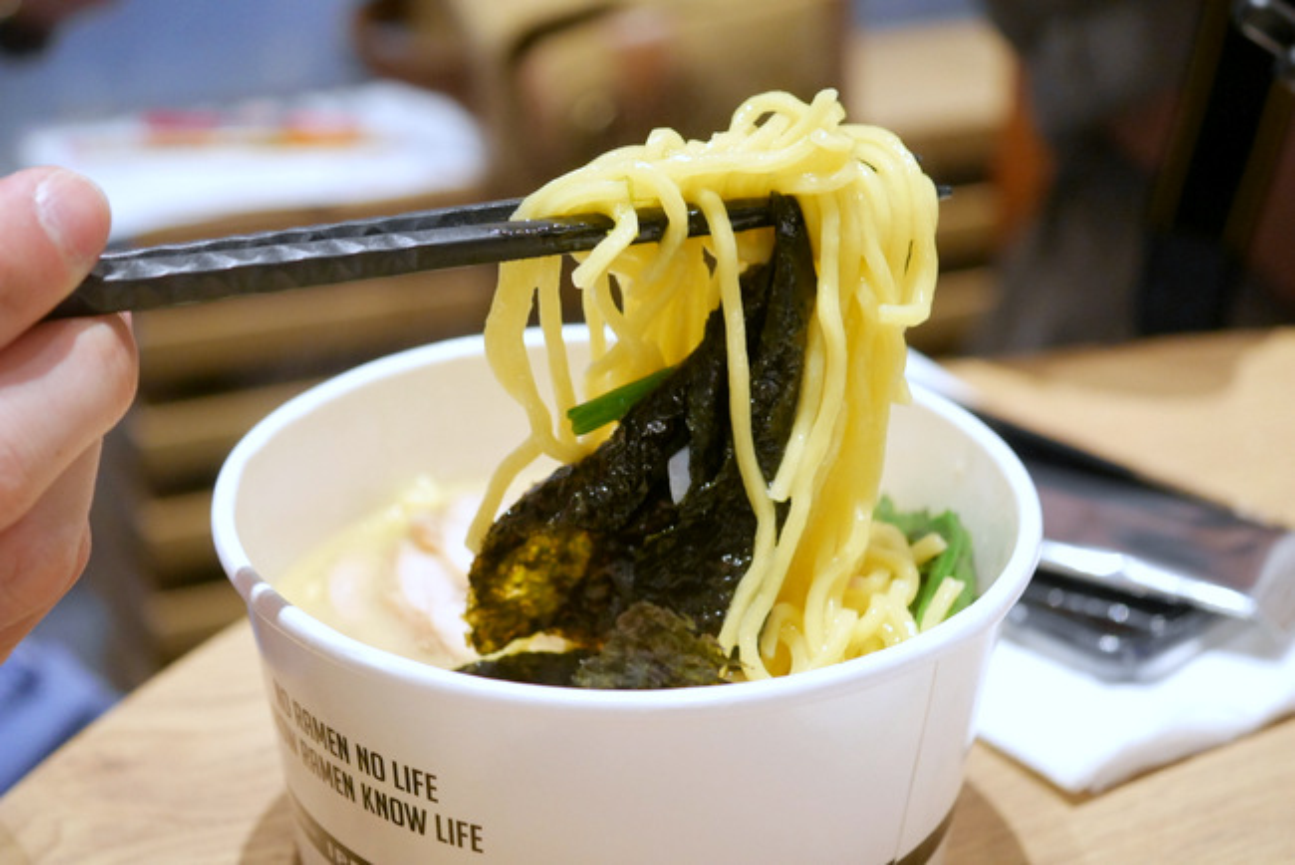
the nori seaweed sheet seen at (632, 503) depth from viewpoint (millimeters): 379
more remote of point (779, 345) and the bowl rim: point (779, 345)
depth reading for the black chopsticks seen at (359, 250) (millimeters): 335
